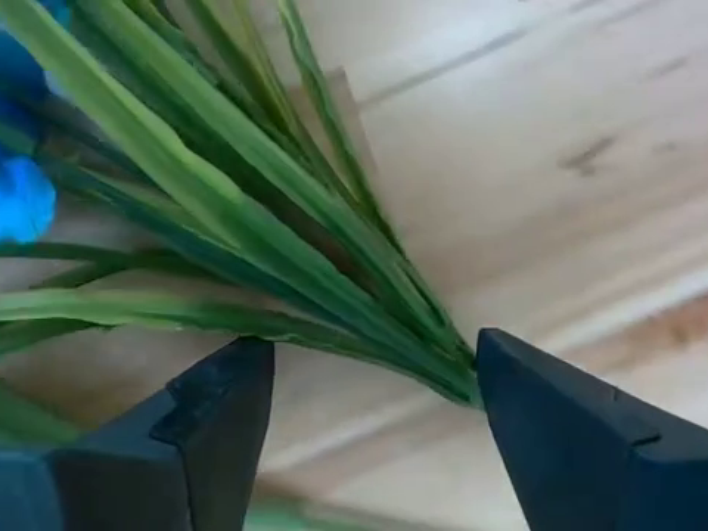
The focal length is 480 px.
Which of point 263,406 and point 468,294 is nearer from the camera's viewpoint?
point 263,406

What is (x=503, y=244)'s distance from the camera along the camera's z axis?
0.407 feet

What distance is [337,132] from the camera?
98 millimetres

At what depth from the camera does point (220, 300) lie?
0.334 feet

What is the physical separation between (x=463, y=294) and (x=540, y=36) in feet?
0.21

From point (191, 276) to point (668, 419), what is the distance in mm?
87

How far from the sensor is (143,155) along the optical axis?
7.8 cm

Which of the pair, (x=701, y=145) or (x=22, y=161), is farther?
(x=701, y=145)

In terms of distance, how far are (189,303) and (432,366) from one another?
2.19 inches

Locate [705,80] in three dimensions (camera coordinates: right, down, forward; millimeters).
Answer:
(88, -46, 122)

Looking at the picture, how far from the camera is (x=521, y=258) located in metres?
0.13

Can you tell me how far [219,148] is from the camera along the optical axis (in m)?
0.09

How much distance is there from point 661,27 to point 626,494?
107 mm

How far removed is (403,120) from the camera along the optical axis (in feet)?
0.35

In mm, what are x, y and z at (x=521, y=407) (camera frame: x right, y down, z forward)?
(30, 25, 86)

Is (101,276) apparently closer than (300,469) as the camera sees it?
Yes

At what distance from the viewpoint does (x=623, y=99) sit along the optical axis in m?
0.12

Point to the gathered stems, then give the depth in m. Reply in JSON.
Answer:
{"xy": [431, 347], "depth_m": 0.110}
